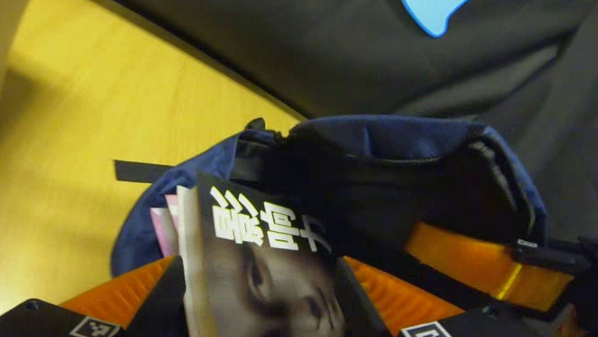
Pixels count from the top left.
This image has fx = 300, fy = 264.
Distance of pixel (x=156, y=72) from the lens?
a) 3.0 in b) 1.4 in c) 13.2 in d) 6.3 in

c)

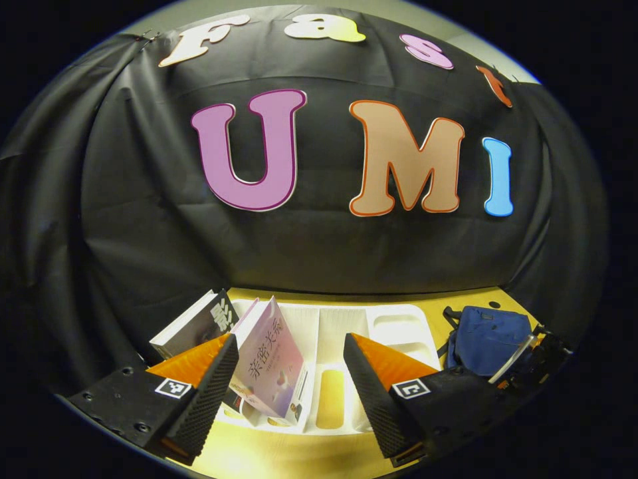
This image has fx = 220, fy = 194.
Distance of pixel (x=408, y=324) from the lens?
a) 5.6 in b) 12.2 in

b)

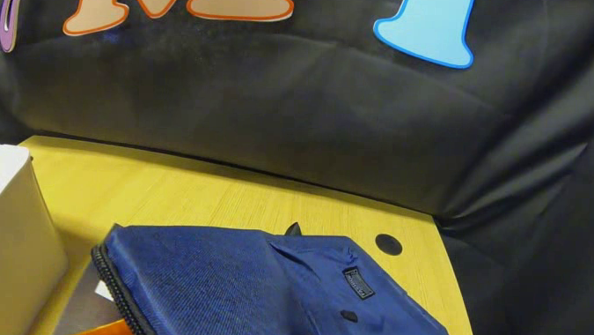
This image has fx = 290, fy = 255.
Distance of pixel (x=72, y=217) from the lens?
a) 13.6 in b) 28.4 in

a)

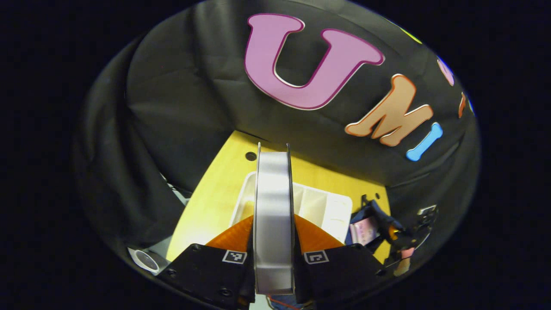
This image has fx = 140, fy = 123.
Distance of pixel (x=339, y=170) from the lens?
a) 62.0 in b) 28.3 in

b)

